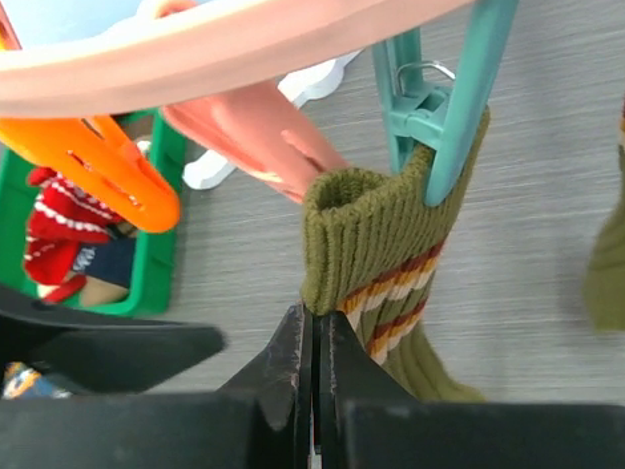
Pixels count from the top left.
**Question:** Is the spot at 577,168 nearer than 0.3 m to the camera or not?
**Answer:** No

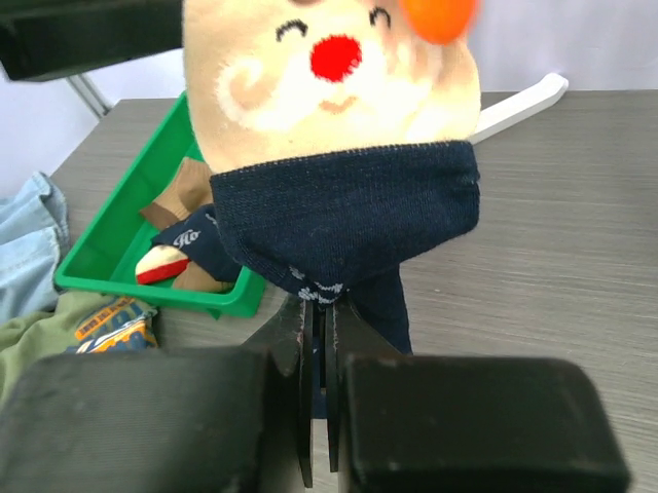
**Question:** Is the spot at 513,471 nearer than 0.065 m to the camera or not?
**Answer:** Yes

